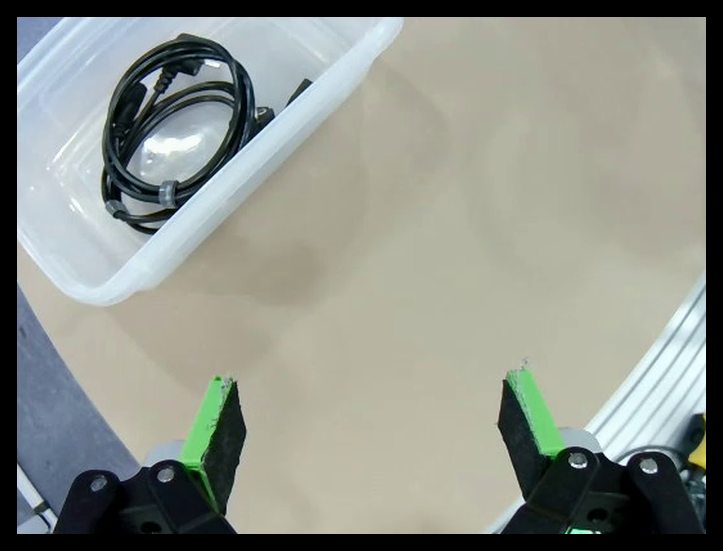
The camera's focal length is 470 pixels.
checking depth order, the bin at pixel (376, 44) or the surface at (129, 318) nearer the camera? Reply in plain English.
Pretty sure it's the bin at pixel (376, 44).
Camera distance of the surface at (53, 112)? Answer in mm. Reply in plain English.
It's roughly 332 mm from the lens.
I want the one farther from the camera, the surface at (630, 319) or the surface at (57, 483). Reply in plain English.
Probably the surface at (57, 483).
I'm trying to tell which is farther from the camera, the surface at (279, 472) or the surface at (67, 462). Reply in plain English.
That's the surface at (67, 462).
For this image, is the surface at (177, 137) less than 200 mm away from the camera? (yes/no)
No
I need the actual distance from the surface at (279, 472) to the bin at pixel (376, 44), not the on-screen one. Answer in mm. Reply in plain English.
About 348 mm.
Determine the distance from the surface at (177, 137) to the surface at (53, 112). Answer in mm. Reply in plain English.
Somewhere around 121 mm.
